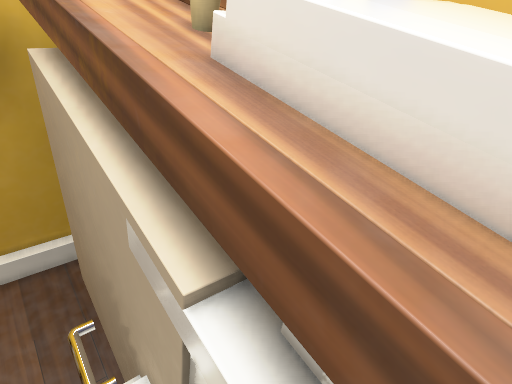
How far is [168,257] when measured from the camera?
316mm

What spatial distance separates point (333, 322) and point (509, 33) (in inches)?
12.19

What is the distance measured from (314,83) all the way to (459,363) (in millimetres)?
177

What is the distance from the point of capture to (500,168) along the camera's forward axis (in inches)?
6.09

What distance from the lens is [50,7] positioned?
45.7cm

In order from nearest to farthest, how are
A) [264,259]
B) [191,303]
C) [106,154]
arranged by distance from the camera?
1. [264,259]
2. [191,303]
3. [106,154]

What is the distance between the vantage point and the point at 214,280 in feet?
0.995

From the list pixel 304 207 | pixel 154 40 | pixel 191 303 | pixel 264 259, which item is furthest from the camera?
pixel 154 40

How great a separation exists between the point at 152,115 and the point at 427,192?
0.196m

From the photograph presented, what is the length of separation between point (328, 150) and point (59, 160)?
731 mm

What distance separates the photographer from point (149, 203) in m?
0.373

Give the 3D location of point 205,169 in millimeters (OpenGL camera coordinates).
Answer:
(-31, 14, -213)

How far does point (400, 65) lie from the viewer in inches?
7.05

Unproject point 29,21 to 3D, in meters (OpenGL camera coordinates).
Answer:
(-0.545, 0.411, -0.828)

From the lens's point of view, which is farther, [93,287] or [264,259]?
[93,287]

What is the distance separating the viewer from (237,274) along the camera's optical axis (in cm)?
31.9

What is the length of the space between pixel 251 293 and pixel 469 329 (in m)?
0.224

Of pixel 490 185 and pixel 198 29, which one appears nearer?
pixel 490 185

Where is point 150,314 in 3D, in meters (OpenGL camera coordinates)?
(-0.126, -0.147, -0.412)

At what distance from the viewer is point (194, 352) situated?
30.4 cm

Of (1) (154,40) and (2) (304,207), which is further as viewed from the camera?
(1) (154,40)

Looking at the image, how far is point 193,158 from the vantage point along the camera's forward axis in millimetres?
223

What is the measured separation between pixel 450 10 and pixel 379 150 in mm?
311
